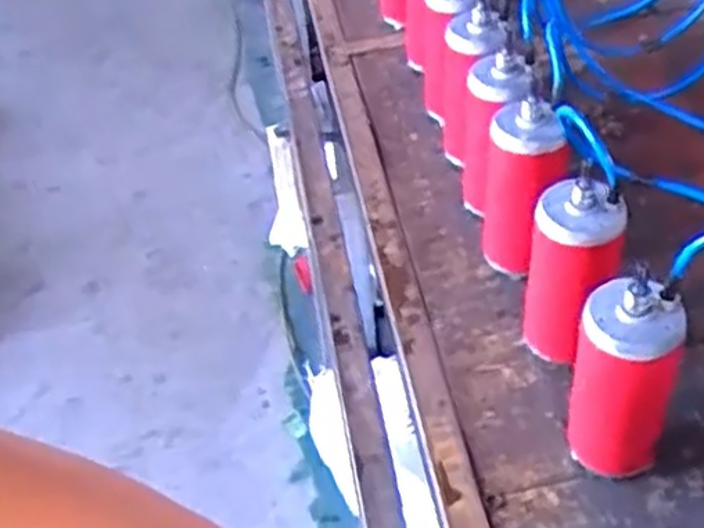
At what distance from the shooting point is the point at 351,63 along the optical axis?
1257 mm

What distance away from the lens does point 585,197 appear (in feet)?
2.447

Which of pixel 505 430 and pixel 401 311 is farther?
pixel 401 311

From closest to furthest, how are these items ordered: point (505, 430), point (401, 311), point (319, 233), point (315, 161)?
point (505, 430)
point (401, 311)
point (319, 233)
point (315, 161)

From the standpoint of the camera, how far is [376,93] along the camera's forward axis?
1206 mm

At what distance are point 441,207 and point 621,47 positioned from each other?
30.3 centimetres

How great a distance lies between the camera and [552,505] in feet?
2.466

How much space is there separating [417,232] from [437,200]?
0.207 feet

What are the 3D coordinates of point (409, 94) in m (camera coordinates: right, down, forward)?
(0.074, -0.218, 1.178)

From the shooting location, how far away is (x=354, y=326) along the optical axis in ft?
2.968

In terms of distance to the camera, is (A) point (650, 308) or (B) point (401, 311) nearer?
(A) point (650, 308)

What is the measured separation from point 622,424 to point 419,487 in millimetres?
647

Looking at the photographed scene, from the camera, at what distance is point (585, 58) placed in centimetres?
113.0

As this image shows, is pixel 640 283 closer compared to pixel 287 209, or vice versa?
pixel 640 283

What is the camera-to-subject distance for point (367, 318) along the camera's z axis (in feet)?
5.229

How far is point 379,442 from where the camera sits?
832 millimetres

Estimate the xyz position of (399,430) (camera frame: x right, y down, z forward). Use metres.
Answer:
(0.072, 0.247, 1.368)

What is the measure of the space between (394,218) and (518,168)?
190 mm

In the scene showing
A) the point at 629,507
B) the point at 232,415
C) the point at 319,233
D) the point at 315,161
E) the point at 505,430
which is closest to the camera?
the point at 629,507

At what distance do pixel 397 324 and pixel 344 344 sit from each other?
0.194ft

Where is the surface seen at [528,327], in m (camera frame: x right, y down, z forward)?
(0.171, 0.062, 0.879)

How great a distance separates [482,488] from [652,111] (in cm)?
50.3

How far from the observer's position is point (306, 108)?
1191 millimetres
